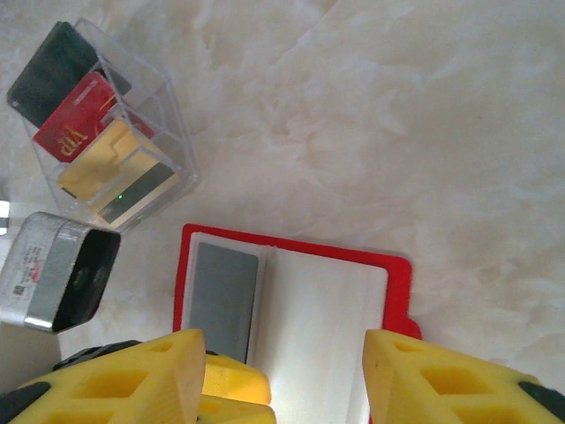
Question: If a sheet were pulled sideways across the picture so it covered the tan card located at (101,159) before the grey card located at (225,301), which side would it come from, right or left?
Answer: left

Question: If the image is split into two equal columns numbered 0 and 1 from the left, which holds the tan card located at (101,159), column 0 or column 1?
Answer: column 0

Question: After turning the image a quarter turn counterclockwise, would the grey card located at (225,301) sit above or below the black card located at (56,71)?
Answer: above

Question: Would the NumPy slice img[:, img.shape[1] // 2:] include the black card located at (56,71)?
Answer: no

